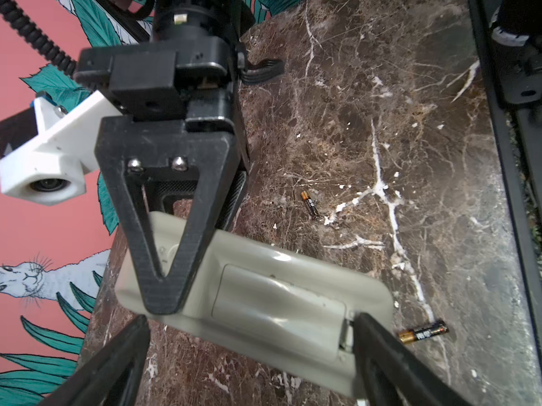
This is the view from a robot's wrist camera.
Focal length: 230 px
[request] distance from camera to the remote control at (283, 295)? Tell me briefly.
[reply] It's about 0.103 m away.
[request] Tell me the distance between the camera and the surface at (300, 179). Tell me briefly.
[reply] Close to 0.364 m.
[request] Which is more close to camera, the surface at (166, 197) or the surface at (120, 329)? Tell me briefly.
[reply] Looks like the surface at (166, 197).
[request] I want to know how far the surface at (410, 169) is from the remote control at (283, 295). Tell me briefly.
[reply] About 0.269 m.
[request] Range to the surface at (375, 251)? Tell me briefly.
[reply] I'd estimate 0.290 m.
